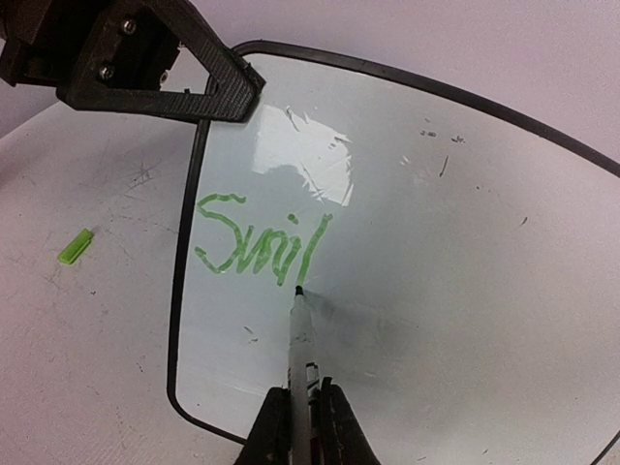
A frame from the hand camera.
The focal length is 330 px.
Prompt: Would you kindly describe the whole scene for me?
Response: A white board with dark edging lies on a pale, scuffed surface, with a word that looks like "Sunil" handwritten on it in green. A white marker held at the bottom of the view points up at the writing, and a black mechanical part reaches over the board's upper left corner. A small green piece lies on the surface to the left of the board.

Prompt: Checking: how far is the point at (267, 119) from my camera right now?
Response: around 121 mm

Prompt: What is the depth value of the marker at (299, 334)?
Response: around 114 mm

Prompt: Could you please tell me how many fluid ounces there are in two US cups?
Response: Two US cups contain 16 US fluid ounces.

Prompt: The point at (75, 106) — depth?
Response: around 110 mm

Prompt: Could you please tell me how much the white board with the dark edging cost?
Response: I'm sorry, but the photo doesn't show what the board cost, so I can't tell.

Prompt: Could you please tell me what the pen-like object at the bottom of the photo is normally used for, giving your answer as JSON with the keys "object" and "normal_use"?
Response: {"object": "marker", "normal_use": "writing or drawing on a surface"}

